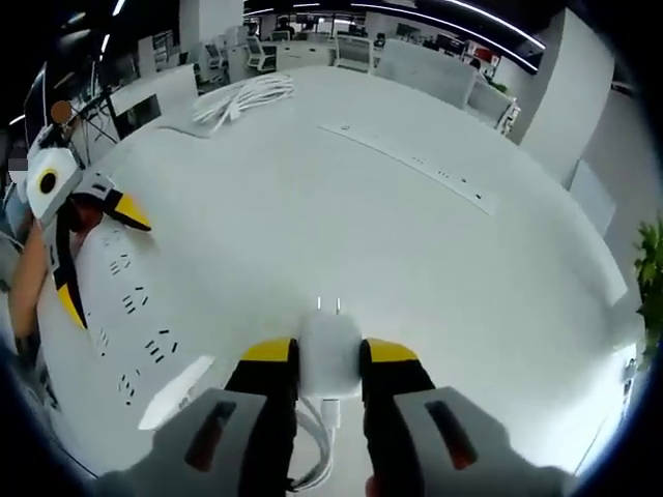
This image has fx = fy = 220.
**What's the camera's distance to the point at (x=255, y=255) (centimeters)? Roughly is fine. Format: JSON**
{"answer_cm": 17}

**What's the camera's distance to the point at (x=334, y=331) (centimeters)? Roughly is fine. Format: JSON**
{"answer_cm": 11}

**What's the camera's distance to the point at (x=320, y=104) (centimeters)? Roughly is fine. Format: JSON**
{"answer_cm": 38}

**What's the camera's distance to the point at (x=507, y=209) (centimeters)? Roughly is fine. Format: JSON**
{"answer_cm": 25}

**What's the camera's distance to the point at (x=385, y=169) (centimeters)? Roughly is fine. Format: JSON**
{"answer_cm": 26}

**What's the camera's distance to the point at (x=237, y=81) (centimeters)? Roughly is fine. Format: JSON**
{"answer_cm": 255}

